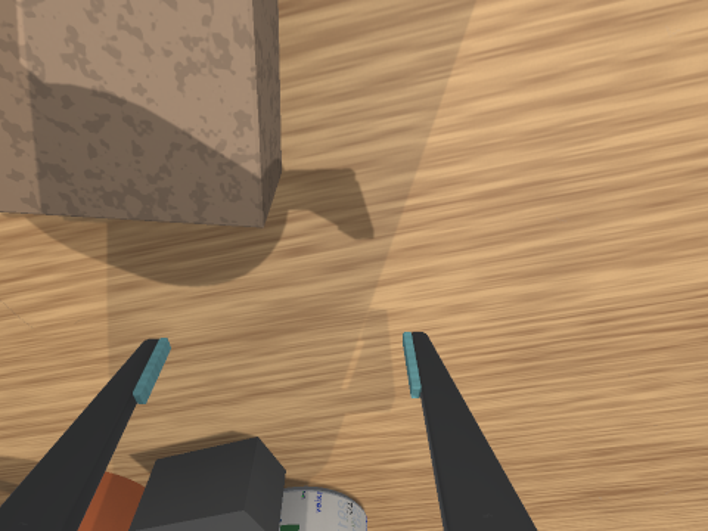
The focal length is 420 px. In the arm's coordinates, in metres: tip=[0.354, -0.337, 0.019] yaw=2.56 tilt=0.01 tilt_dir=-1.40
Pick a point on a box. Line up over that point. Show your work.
Box: pixel (108, 103)
Going straight down, the gripper lands at: (299, 257)
Offset right in the image ≈ -0.031 m
Offset up in the image ≈ 0.065 m
Image right, in the arm's axes = (cos(yaw), sin(yaw)) = (cos(2.56), sin(2.56)) = (-0.836, 0.549)
Image up, in the arm's axes = (-sin(yaw), cos(yaw)) = (-0.549, -0.836)
Move = offset right × image right + offset up × image up = -0.031 × (-0.836, 0.549) + 0.065 × (-0.549, -0.836) = (-0.010, -0.071) m
Goal = tip + move = (0.354, -0.337) + (-0.010, -0.071) = (0.344, -0.408) m
Distance to move = √((-0.010)² + (-0.071)²) = 0.072 m
Lined up before the move (within 0.02 m)? 0.072 ≥ 0.02, so no
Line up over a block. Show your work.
Block: pixel (214, 490)
Going straight down, the gripper lands at: (299, 257)
Offset right in the image ≈ -0.049 m
Offset up in the image ≈ -0.117 m
Image right, in the arm's axes = (cos(yaw), sin(yaw)) = (cos(2.56), sin(2.56)) = (-0.836, 0.549)
Image up, in the arm's axes = (-sin(yaw), cos(yaw)) = (-0.549, -0.836)
Move = offset right × image right + offset up × image up = -0.049 × (-0.836, 0.549) + (-0.117) × (-0.549, -0.836) = (0.105, 0.071) m
Goal = tip + move = (0.354, -0.337) + (0.105, 0.071) = (0.459, -0.266) m
Distance to move = √(0.105² + 0.071²) = 0.127 m
Lined up before the move (within 0.02 m)? 0.127 ≥ 0.02, so no
